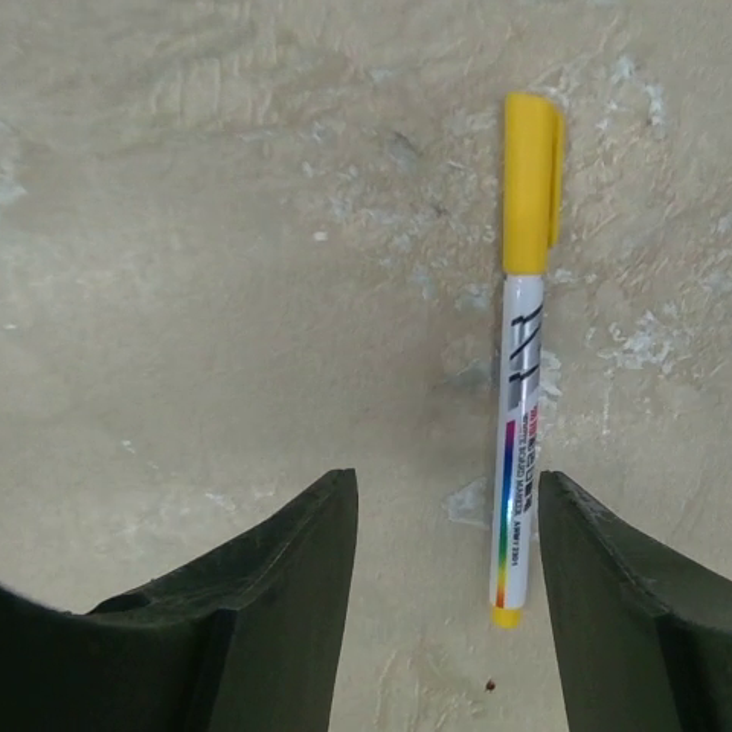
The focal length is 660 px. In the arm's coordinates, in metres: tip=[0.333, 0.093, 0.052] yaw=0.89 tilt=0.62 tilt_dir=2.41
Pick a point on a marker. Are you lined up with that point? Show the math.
Marker: at (536, 125)
Spot straight below the gripper: (444, 444)
Gap right in the picture ≈ 0.021 m
Gap up in the picture ≈ 0.082 m
Picture right, in the arm's axes = (cos(yaw), sin(yaw)) = (cos(0.89), sin(0.89)) = (0.629, 0.777)
Picture up, in the arm's axes = (-sin(yaw), cos(yaw)) = (-0.777, 0.629)
Move = gap right × picture right + gap up × picture up = 0.021 × (0.629, 0.777) + 0.082 × (-0.777, 0.629) = (-0.051, 0.068) m
Target = tip + move = (0.333, 0.093) + (-0.051, 0.068) = (0.282, 0.161) m
Length of the move = √((-0.051)² + 0.068²) = 0.085 m
Lined up (within 0.02 m)? 0.085 ≥ 0.02, so no
